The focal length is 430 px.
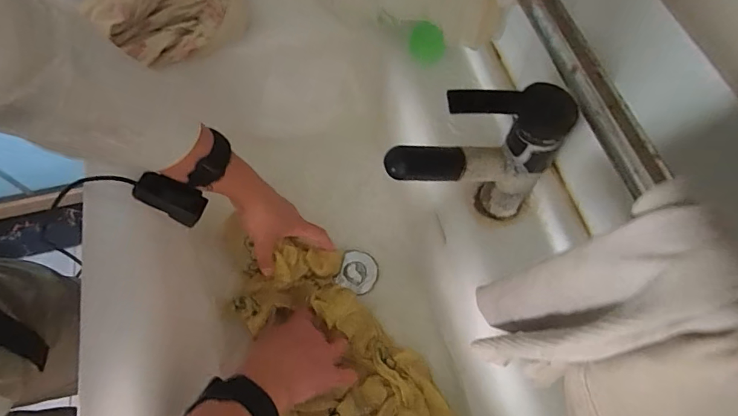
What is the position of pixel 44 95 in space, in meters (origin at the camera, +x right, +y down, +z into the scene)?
(-0.228, -0.079, 0.301)

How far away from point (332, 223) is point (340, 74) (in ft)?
0.685

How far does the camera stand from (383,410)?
0.471 meters

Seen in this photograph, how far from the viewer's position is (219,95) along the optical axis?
62.2cm

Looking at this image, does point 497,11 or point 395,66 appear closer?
point 497,11

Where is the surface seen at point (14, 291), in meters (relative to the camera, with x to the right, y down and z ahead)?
(-0.433, 0.102, 0.524)

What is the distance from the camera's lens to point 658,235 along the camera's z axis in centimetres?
17.8

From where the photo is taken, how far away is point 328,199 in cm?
62.6

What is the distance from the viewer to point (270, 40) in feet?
1.946

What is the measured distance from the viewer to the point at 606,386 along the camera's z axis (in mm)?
222

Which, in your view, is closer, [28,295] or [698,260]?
[698,260]

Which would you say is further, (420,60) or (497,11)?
(420,60)

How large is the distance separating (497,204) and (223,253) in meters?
0.322

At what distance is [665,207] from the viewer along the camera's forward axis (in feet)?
0.584

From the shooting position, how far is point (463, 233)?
48.8cm

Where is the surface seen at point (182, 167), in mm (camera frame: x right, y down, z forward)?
(-182, -40, 418)

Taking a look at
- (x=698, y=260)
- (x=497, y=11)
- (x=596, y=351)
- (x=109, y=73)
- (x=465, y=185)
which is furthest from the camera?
(x=465, y=185)

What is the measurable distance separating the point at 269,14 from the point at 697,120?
51.8 cm

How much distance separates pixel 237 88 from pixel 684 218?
0.575 m

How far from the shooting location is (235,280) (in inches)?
20.05

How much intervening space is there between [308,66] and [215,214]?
24.1cm

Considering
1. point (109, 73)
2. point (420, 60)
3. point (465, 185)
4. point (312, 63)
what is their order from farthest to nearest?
1. point (312, 63)
2. point (420, 60)
3. point (465, 185)
4. point (109, 73)

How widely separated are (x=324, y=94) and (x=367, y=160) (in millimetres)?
112
